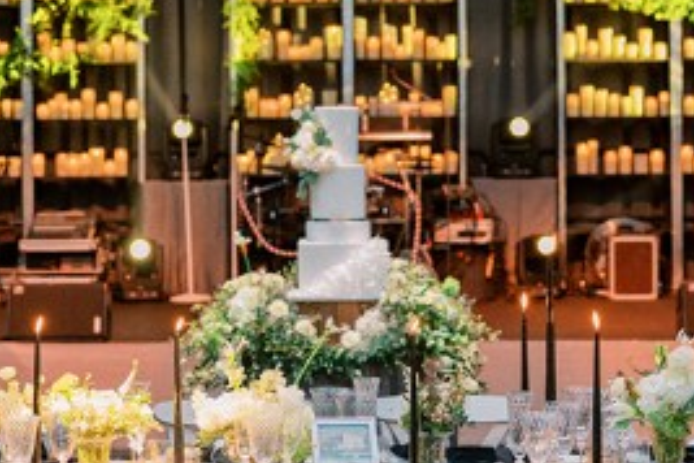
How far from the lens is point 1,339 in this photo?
34.8ft

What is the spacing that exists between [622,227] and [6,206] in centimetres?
377

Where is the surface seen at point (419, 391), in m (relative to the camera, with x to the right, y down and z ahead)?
(0.16, 0.35, 4.91)

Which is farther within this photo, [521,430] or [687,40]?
[687,40]

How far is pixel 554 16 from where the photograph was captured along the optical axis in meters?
13.8

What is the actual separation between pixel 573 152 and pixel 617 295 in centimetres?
137

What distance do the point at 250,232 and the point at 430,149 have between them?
3.93ft

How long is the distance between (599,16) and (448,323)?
6.25 metres

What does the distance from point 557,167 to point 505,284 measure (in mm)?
1113

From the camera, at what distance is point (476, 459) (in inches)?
204

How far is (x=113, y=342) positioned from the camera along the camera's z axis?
10.6 meters

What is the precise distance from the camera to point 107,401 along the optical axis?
4.73 meters

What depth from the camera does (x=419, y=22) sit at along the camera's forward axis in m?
13.7

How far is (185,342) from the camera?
26.8 ft

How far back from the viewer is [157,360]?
10354 mm

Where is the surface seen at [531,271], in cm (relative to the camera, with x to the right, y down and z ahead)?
(106, 23, 1281)

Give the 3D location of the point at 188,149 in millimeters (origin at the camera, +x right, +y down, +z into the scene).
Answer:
(-930, -480, 13007)

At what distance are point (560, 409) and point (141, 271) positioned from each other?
786cm

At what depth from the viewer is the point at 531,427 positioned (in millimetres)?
4617

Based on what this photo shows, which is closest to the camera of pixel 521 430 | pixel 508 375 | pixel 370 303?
pixel 521 430

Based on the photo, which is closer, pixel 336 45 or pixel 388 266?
pixel 388 266

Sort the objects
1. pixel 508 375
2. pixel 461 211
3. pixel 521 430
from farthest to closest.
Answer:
1. pixel 461 211
2. pixel 508 375
3. pixel 521 430
